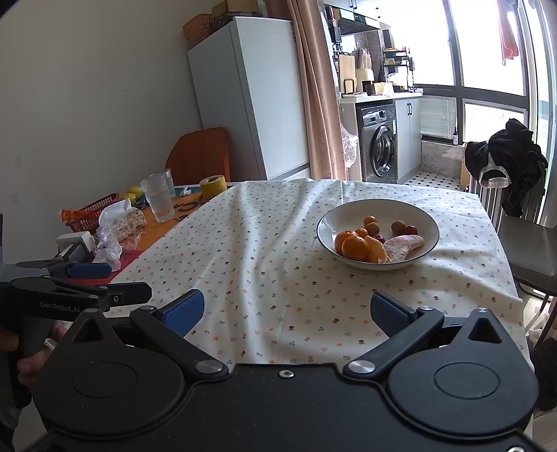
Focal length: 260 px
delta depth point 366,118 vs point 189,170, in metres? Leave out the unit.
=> 0.35
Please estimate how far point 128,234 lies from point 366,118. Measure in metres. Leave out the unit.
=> 1.71
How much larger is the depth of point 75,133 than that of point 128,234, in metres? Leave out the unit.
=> 0.35
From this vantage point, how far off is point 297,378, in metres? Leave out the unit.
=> 0.05
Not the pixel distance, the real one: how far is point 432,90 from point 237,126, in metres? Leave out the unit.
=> 2.29
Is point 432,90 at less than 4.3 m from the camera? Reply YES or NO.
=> YES
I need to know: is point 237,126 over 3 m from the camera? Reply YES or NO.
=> NO
